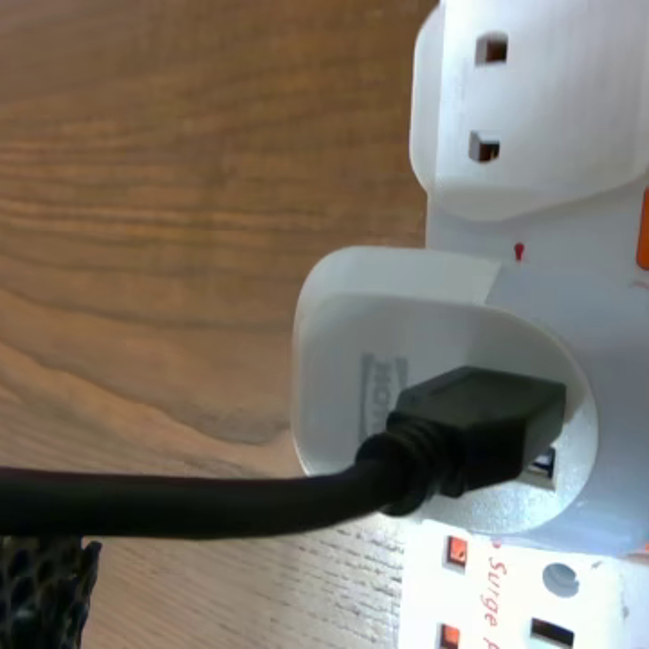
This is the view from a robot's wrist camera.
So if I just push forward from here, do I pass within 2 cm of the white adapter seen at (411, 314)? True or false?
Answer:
false
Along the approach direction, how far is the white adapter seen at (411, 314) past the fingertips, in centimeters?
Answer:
1.4
